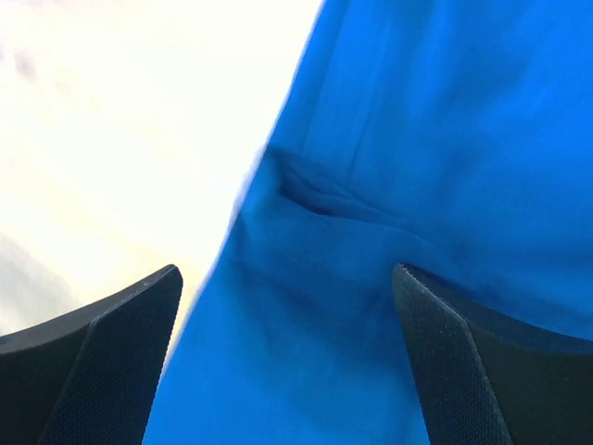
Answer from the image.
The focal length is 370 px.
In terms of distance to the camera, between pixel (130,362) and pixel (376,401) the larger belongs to pixel (376,401).
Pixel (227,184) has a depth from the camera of 19.6 cm.
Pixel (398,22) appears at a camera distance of 15.4 cm.
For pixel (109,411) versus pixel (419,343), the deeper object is pixel (419,343).
